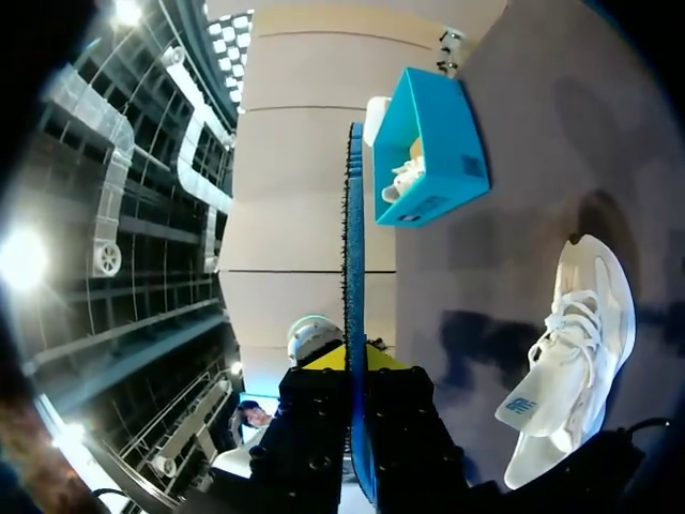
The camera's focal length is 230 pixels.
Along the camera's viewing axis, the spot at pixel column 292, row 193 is 68.5 inches out.
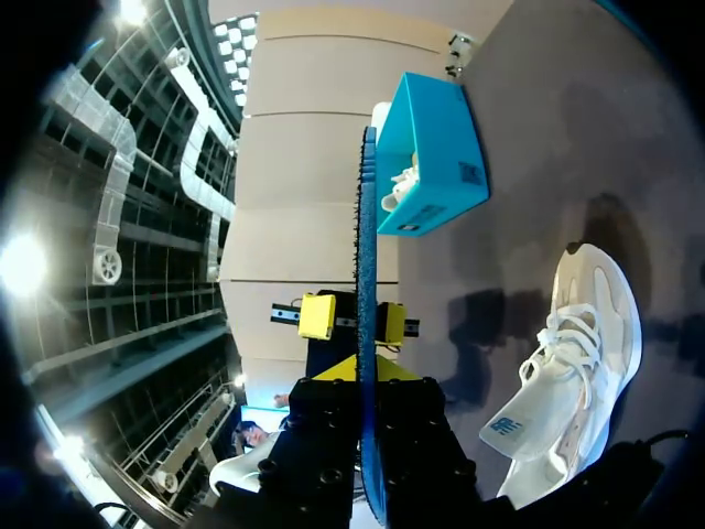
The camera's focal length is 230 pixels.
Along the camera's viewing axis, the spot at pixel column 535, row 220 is 10.2 inches out.
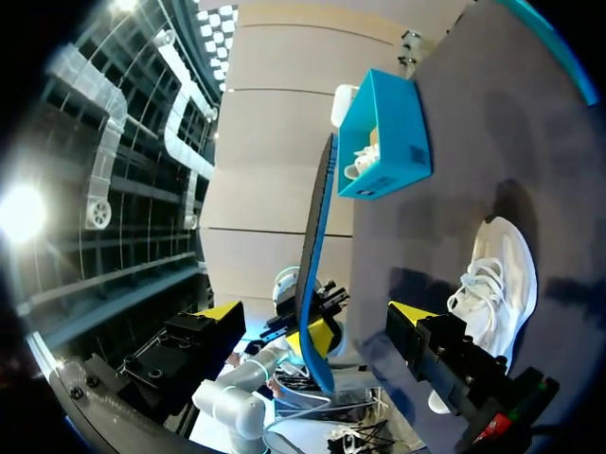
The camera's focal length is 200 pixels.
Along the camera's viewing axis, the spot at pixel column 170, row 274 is 218.9 inches out.
